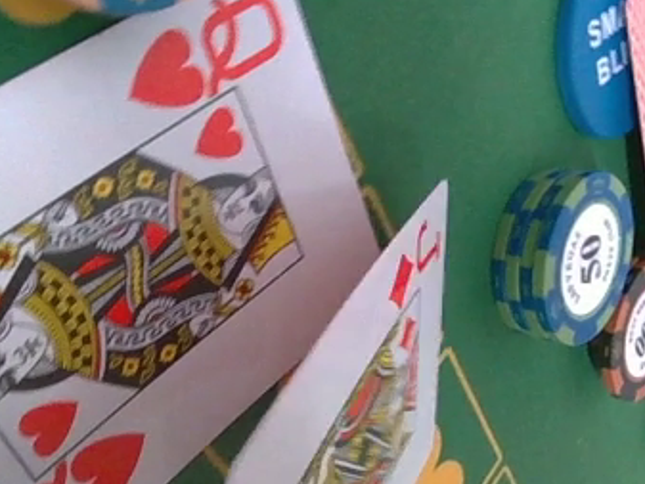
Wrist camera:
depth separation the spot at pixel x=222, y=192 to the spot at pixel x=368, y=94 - 21 mm
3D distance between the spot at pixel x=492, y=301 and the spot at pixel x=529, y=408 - 37 mm
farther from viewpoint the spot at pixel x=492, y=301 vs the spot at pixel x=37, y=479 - the spot at pixel x=492, y=301
